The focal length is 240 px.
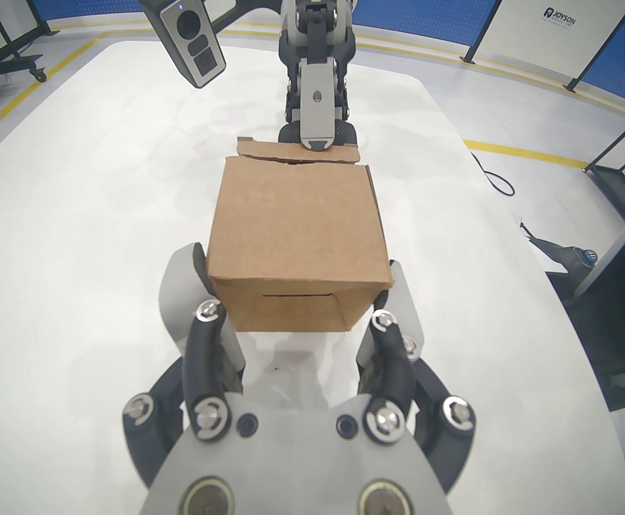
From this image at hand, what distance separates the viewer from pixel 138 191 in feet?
0.698

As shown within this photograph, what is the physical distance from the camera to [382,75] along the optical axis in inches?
16.75

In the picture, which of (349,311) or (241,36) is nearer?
(349,311)

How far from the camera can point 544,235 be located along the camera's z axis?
1.106m

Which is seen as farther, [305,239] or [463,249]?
[463,249]

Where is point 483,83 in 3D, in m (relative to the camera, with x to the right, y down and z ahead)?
(1.780, -1.721, 2.084)

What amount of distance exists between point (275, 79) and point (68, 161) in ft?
1.000

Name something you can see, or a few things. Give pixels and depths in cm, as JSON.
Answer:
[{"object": "carton", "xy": [298, 218], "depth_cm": 10.7}]

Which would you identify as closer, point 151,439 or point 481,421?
point 151,439

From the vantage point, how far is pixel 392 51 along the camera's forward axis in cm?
225.8

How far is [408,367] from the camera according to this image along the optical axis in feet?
0.241

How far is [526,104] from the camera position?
1964 millimetres

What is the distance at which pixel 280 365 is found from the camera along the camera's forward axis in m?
0.151

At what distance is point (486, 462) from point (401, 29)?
3439 millimetres

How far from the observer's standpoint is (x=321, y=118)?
13.4cm

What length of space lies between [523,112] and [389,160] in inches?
105.41

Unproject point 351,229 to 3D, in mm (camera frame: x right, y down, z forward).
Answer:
(24, -14, 106)

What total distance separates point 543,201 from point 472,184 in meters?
1.551
